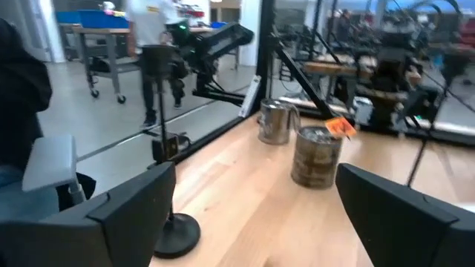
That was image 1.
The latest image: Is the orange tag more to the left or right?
Right
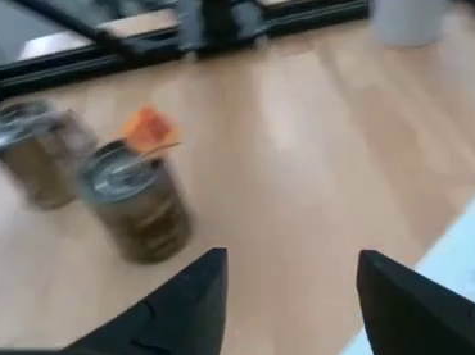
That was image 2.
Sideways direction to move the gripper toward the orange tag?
Left
